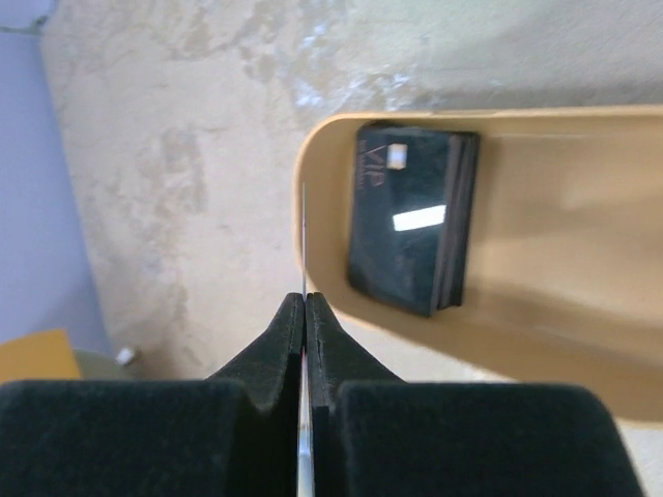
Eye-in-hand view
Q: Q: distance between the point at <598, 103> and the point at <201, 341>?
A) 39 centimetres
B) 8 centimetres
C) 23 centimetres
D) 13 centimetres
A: A
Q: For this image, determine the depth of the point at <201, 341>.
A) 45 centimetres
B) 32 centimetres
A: A
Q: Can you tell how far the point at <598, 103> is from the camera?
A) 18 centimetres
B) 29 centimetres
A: A
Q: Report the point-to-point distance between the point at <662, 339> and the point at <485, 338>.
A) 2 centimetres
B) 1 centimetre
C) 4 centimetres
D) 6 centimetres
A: D
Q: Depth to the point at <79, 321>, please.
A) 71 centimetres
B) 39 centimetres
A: A
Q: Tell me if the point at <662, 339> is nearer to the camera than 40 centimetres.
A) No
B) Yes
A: B
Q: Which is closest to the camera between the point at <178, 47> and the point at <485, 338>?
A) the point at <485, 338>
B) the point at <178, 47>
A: A
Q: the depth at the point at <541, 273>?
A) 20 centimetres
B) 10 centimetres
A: A
